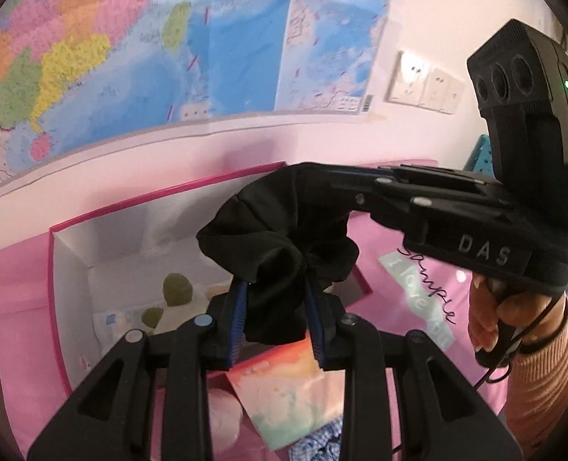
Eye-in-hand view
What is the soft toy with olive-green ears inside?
A white box with pink edges

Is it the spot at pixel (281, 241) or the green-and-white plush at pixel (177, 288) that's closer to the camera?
The spot at pixel (281, 241)

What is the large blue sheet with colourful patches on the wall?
A map

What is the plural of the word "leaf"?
The plural of "leaf" is "leaves".

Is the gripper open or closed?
The gripper is partly open, with its two fingers apart.

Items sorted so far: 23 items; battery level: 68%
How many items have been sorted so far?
So far, 23 items have been sorted.

